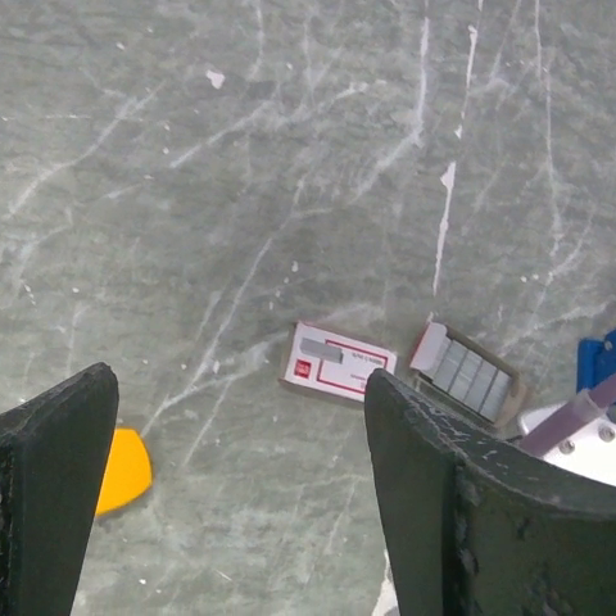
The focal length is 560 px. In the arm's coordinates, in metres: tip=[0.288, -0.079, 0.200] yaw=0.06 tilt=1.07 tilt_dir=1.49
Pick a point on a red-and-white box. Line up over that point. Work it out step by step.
Red-and-white box: pixel (333, 362)
Going straight down, the gripper lands at: (170, 391)
Gap right in the image ≈ 0.097 m
Gap up in the image ≈ 0.019 m
Image right, in the arm's axes = (cos(yaw), sin(yaw)) = (cos(0.06), sin(0.06)) = (0.998, 0.060)
Image up, in the arm's axes = (-sin(yaw), cos(yaw)) = (-0.060, 0.998)
Move = gap right × image right + gap up × image up = 0.097 × (0.998, 0.060) + 0.019 × (-0.060, 0.998) = (0.096, 0.025) m
Goal = tip + move = (0.288, -0.079) + (0.096, 0.025) = (0.384, -0.054) m
Distance to move = √(0.096² + 0.025²) = 0.099 m
Lined up before the move (within 0.02 m)? 0.099 ≥ 0.02, so no
